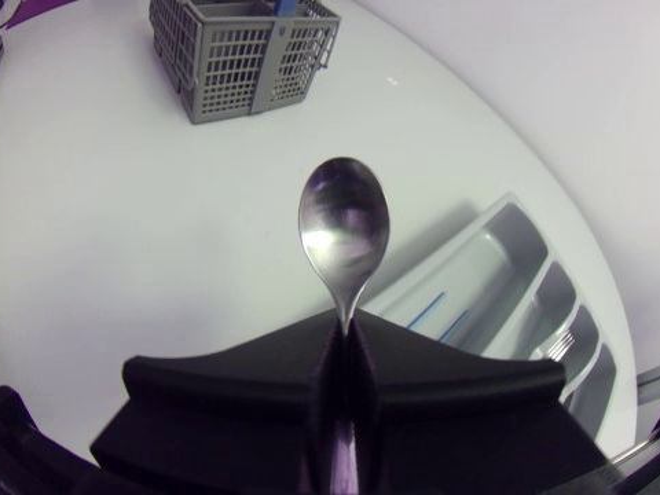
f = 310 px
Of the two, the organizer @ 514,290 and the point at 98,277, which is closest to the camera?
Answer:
Going with the point at 98,277.
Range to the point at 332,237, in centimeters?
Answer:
The camera is 10.0 centimeters from the point at 332,237.
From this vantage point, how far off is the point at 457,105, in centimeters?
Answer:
51.2 centimeters from the camera.
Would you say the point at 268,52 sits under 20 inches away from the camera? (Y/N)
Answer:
Y
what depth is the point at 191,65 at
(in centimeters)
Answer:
Close to 22.0 centimeters.
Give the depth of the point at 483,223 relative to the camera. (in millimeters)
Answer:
263 millimeters from the camera.
